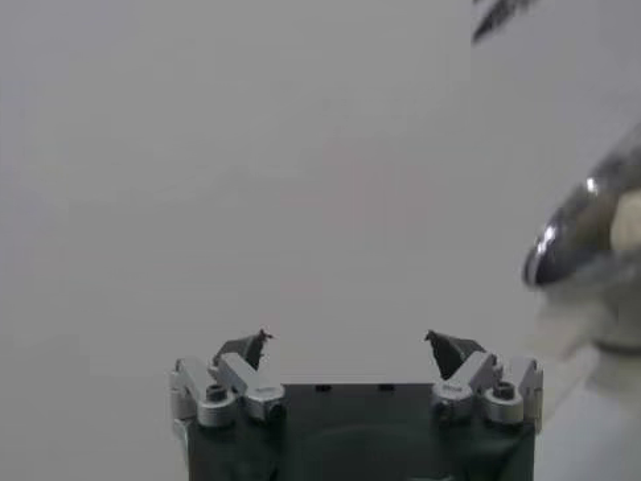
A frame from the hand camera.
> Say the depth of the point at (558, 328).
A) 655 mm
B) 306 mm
B
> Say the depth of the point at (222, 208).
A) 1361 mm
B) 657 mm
B
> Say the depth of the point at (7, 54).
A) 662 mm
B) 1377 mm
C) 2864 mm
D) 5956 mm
A
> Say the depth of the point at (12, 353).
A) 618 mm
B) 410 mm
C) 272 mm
A
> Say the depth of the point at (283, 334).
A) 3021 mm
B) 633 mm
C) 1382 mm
B
